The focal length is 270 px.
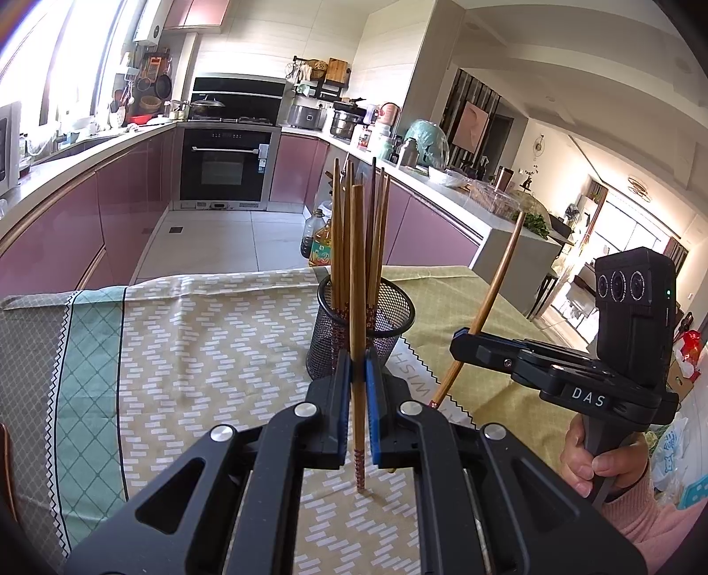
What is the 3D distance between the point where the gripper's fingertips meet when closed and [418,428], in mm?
64

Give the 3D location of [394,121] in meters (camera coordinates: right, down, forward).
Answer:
(0.266, -1.129, 1.613)

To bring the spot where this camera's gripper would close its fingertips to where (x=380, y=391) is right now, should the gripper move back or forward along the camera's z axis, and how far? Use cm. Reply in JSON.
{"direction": "back", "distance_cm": 4.2}

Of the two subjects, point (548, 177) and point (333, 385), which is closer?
point (333, 385)

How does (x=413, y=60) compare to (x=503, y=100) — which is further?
(x=503, y=100)

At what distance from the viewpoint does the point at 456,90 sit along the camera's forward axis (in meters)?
2.80

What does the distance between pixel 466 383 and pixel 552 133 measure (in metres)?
5.61

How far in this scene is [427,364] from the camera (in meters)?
0.33

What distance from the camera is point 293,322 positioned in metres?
0.33

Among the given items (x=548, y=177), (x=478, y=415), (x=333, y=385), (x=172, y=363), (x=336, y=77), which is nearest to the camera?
(x=333, y=385)

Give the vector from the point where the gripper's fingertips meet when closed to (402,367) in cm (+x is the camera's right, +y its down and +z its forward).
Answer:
(5.6, 6.1, 18.1)

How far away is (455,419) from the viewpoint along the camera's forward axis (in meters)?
0.26

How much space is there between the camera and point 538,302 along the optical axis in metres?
2.16

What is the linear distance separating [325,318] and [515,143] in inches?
201.18

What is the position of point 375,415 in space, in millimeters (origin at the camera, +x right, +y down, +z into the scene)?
(6, 40, 77)

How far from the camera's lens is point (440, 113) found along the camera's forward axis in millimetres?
2906

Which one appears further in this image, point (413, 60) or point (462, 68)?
point (462, 68)

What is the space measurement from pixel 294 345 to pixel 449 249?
2.412ft

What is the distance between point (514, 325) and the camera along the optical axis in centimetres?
45.4

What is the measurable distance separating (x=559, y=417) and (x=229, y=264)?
5.758 ft

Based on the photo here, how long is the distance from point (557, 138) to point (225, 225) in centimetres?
565.1

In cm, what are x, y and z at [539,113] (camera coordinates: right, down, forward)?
(312.7, -295.2, 311.9)

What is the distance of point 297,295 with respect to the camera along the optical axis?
36.0 cm

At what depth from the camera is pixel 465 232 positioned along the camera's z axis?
0.82 meters

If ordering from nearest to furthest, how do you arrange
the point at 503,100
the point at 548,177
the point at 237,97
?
the point at 237,97 < the point at 503,100 < the point at 548,177

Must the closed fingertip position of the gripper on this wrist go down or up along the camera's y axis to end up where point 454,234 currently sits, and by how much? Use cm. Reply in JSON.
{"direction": "up", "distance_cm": 21.0}
